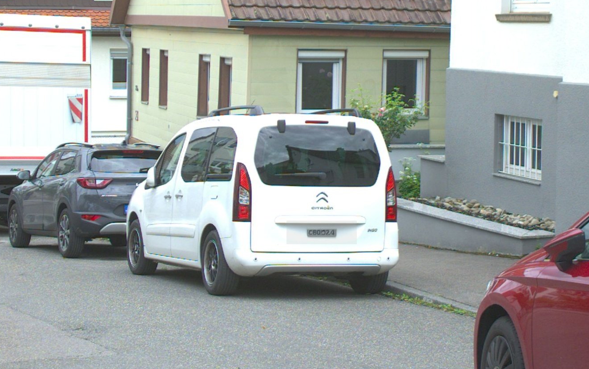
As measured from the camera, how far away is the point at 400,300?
49.2 feet

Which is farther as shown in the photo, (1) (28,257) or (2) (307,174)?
(1) (28,257)

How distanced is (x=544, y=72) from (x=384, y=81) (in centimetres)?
591

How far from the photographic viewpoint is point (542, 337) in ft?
23.4

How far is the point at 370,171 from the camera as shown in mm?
14402

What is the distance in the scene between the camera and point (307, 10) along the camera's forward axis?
2507cm

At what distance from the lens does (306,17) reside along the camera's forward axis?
977 inches

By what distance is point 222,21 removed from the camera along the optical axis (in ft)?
87.9

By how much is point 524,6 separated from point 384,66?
16.5 feet

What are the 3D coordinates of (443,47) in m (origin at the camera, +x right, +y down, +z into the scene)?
(2.52, -2.30, 25.76)

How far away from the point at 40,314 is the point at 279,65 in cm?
1187

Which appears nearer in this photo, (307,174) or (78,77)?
(307,174)

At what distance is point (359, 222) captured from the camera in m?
14.4

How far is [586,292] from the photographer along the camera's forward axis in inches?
264

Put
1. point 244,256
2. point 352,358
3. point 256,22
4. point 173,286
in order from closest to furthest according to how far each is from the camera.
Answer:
point 352,358 < point 244,256 < point 173,286 < point 256,22

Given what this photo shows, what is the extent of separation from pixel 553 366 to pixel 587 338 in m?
0.32

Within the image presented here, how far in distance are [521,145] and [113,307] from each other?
8640 mm

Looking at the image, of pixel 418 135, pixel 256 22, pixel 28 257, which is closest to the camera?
pixel 28 257

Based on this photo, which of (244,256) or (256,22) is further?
(256,22)

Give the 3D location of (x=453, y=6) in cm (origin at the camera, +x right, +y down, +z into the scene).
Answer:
(271, -300, 2591)

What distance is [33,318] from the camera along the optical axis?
13.3 m

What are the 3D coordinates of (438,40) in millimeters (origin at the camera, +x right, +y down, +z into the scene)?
(2422, -2390, 25567)

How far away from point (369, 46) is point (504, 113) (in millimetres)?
4925
